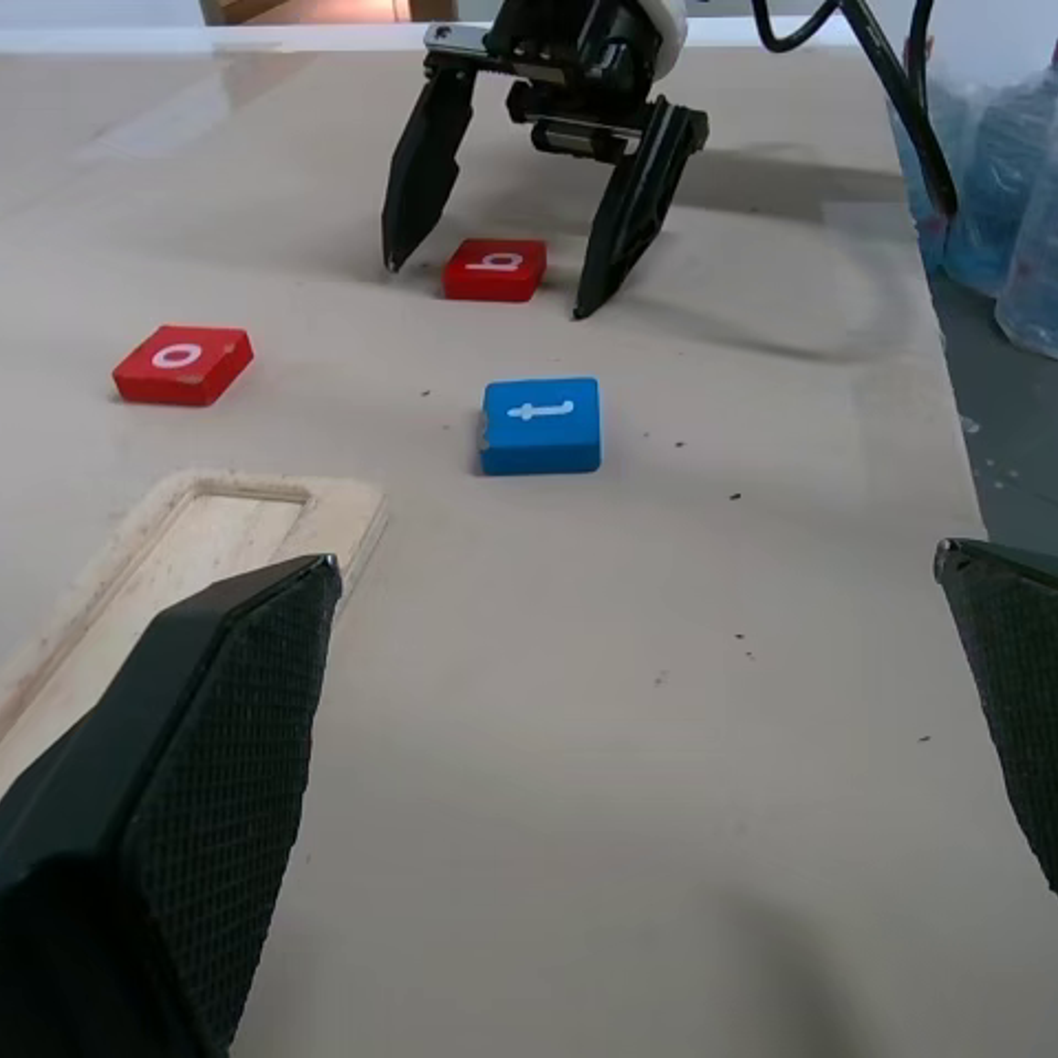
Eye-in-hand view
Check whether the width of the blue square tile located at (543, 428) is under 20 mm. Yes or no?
No.
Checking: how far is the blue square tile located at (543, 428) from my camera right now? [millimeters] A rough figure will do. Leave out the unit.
224
